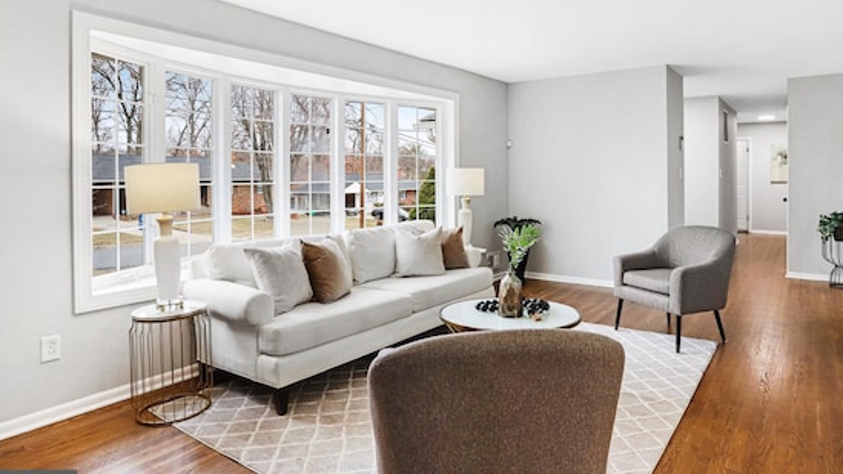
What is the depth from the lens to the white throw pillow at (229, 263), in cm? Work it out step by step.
Edge pixels: (204, 265), (251, 266)
Physical size across the view: about 29.6 cm
Size in the image = sqrt((251 - 204)^2 + (266 - 265)^2) = 47 px
Focal length: about 550 px
Distance from the camera = focal length * physical size / size in the image = 550 * 29.6 / 47 = 346.4 cm
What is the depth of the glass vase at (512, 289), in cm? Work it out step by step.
Edge pixels: (510, 267), (510, 318)
Physical size across the view: about 30.3 cm
Size in the image = 318 - 267 = 51 px
Distance from the camera = focal length * physical size / size in the image = 550 * 30.3 / 51 = 326.8 cm
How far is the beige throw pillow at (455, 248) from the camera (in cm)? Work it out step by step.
Edge pixels: (451, 230), (457, 269)
Physical size across the view: about 33.6 cm
Size in the image = sqrt((457 - 451)^2 + (269 - 230)^2) = 39 px
Distance from the camera = focal length * physical size / size in the image = 550 * 33.6 / 39 = 473.8 cm
